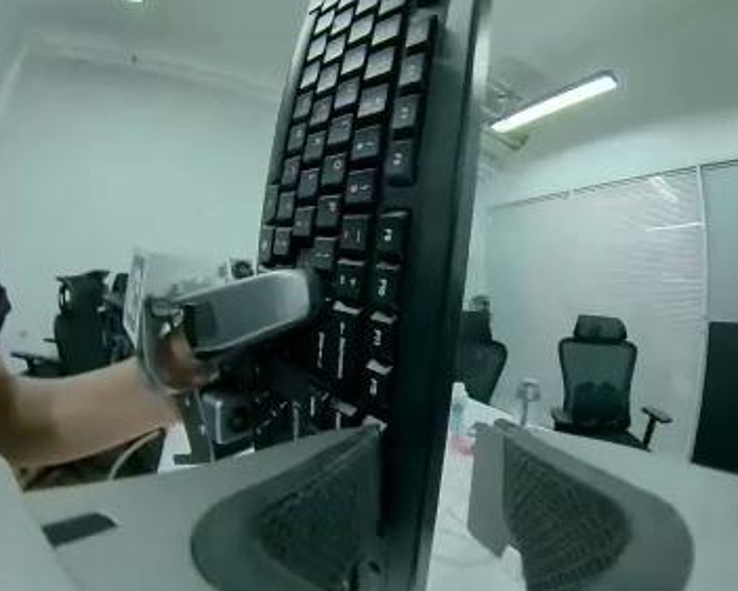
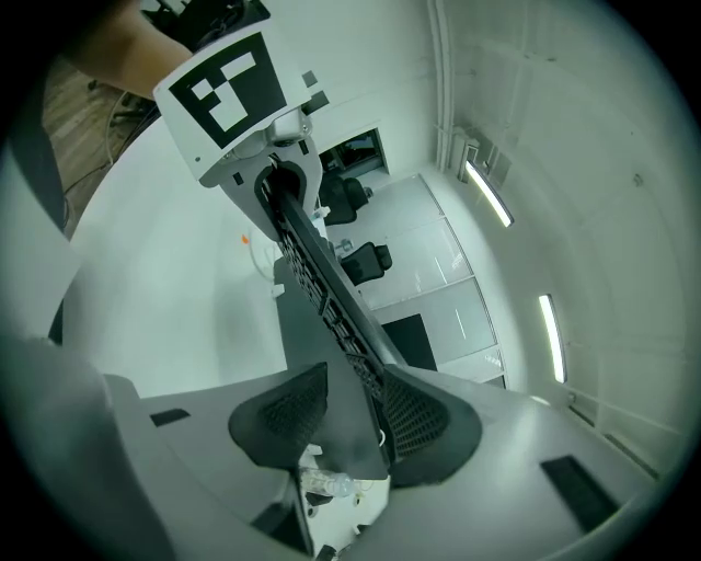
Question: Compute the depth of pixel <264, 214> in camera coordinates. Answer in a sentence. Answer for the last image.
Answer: The estimated depth of pixel <264, 214> from the camera is 15.3 cm.

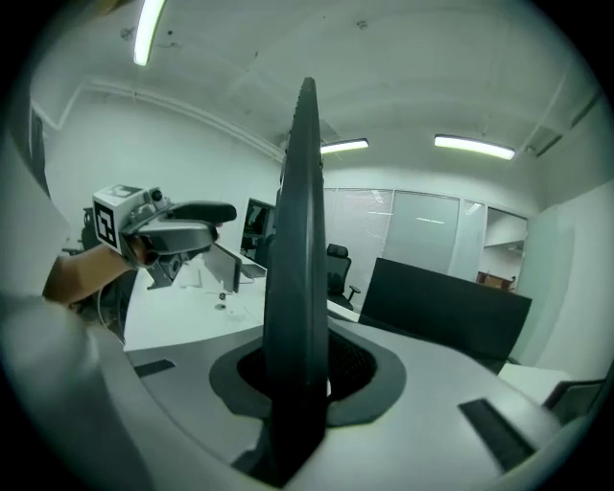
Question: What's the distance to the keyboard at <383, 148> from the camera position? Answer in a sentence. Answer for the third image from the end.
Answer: Relative to the camera, the keyboard at <383, 148> sits at a depth of 11.7 cm.

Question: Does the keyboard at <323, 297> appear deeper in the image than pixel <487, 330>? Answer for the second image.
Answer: no

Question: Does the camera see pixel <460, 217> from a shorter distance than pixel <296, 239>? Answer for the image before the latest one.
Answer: no

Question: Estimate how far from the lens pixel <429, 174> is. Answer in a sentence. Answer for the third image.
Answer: The distance from the camera to pixel <429, 174> is 199.4 cm.

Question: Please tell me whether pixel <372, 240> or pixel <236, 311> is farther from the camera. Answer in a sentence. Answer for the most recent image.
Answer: Given pixel <372, 240> and pixel <236, 311>, the farther one from the lens is pixel <372, 240>.

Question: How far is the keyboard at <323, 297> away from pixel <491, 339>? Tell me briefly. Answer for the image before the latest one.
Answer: Straight-line distance, the keyboard at <323, 297> to pixel <491, 339>: 311.2 cm.

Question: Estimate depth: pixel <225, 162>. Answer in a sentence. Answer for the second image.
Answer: The distance between the lens and pixel <225, 162> is 9.6 cm.

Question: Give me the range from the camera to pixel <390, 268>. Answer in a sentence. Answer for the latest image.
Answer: Pixel <390, 268> sits 47.7 cm from the camera.

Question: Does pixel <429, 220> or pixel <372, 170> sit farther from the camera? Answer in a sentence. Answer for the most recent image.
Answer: As for pixel <429, 220> and pixel <372, 170>, the farther away is pixel <372, 170>.

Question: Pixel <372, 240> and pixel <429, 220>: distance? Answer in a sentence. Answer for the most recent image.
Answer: The distance separating pixel <372, 240> and pixel <429, 220> is roughly 107.7 cm.

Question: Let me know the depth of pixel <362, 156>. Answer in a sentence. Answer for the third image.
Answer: From the lens, pixel <362, 156> is about 268.7 cm away.

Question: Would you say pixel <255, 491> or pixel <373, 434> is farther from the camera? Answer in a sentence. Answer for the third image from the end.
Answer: From the camera's viewpoint, the farther of pixel <255, 491> and pixel <373, 434> is pixel <373, 434>.

